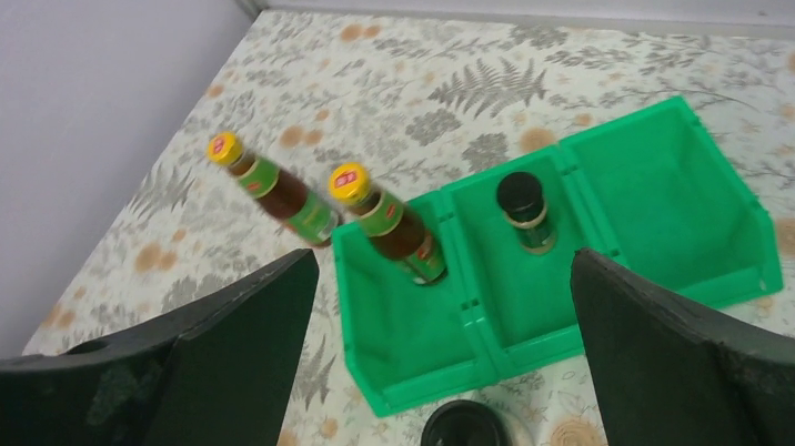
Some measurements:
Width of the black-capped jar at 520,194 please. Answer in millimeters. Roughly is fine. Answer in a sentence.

The real width of the black-capped jar at 520,194 is roughly 36 millimeters.

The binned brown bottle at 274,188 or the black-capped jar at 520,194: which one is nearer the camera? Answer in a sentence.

Between the binned brown bottle at 274,188 and the black-capped jar at 520,194, the one that comes first in depth is the black-capped jar.

